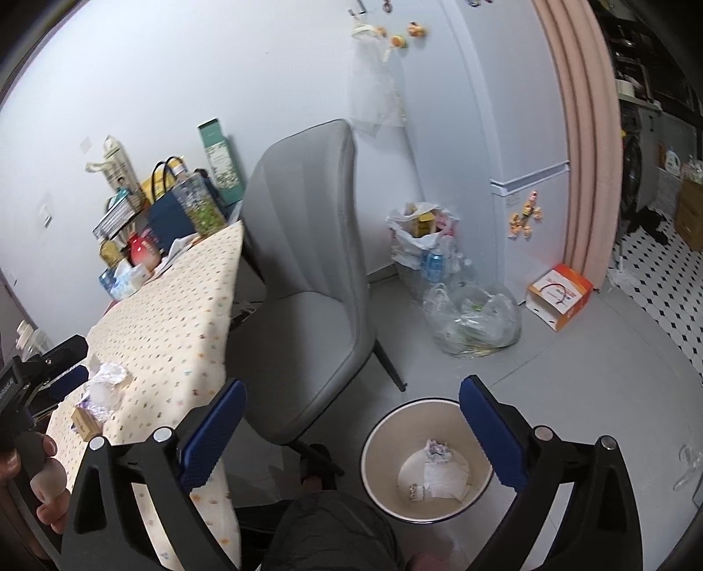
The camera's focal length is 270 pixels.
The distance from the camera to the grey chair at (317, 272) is 31 in.
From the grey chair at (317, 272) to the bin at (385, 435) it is 19 in.
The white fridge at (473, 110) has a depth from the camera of 23 in.
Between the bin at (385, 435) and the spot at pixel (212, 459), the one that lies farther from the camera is the bin at (385, 435).
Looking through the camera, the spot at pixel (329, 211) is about 19 in away.
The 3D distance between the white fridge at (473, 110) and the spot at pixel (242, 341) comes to 39 in.
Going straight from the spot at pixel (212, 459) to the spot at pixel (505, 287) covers 39 in.
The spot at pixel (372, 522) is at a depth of 12 in.
